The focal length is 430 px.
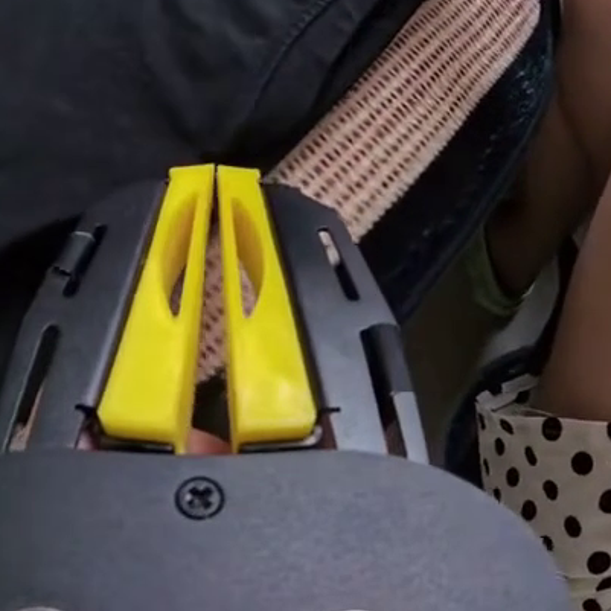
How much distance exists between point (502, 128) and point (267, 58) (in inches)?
6.81

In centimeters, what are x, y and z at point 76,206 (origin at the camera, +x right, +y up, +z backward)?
(-12.3, 4.8, -20.3)

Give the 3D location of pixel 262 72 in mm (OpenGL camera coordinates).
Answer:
(-21, 132, -218)

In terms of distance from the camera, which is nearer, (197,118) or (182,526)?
(182,526)

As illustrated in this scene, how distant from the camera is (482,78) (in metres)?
0.27

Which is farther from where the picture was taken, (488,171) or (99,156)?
(488,171)

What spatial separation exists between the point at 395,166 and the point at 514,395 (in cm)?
35.1

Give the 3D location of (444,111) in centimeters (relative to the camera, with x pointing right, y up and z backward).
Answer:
(9.6, 11.9, -25.6)

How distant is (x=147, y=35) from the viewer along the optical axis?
0.714 feet

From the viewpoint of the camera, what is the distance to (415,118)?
0.25 meters

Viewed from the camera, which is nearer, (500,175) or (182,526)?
(182,526)

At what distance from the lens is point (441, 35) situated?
257 millimetres

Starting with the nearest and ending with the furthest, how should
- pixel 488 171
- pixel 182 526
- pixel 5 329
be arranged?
pixel 182 526 → pixel 5 329 → pixel 488 171

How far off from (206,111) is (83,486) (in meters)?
0.21

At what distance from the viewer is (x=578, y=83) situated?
351 millimetres

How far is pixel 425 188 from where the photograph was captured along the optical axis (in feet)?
0.82

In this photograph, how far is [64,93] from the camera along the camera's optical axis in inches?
8.19

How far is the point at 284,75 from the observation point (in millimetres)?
219

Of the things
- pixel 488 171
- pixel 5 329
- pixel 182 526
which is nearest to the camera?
pixel 182 526

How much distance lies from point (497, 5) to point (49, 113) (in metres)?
0.35

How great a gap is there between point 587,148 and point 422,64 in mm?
281

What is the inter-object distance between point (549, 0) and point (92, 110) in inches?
16.42

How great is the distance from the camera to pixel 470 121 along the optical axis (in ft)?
0.86
